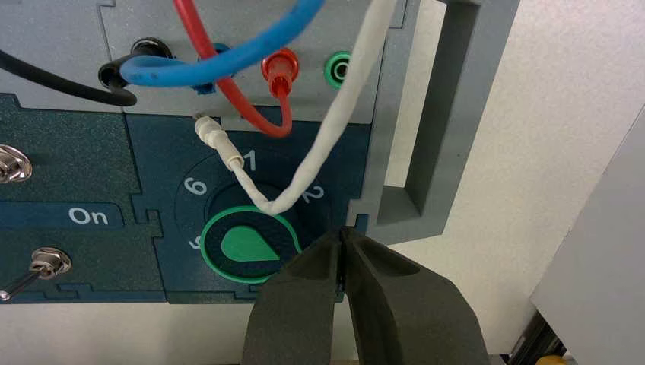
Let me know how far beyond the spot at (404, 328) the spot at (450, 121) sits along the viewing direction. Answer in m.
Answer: 0.068
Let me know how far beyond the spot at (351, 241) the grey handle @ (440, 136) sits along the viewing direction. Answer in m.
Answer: 0.026
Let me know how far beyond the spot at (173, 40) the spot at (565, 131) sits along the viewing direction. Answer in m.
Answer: 0.128
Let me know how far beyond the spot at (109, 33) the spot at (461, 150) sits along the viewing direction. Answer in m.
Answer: 0.033
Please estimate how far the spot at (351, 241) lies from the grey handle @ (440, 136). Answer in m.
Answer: 0.065
